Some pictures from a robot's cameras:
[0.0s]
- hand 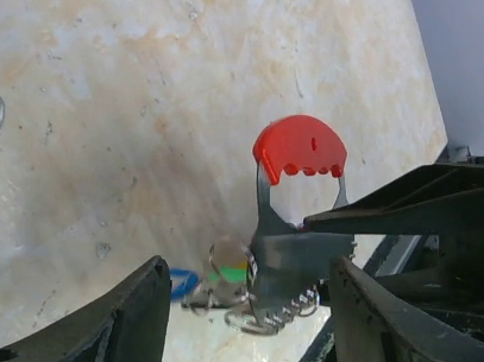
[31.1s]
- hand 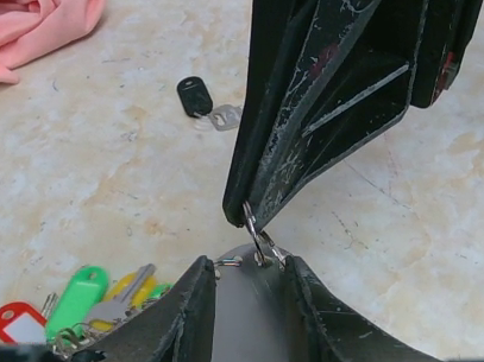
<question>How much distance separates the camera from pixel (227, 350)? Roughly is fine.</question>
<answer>17cm</answer>
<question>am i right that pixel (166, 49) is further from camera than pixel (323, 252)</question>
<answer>yes</answer>
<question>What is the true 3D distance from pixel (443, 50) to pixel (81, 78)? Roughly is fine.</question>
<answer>32cm</answer>
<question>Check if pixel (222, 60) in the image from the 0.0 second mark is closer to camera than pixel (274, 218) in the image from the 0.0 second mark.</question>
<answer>no</answer>
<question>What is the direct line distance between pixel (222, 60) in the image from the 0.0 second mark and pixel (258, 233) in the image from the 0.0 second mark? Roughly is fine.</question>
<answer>18cm</answer>
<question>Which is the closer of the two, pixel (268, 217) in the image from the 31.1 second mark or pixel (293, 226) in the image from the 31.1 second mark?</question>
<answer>pixel (268, 217) in the image from the 31.1 second mark</answer>
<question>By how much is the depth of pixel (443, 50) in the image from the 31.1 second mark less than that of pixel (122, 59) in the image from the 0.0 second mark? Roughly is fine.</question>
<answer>11cm</answer>
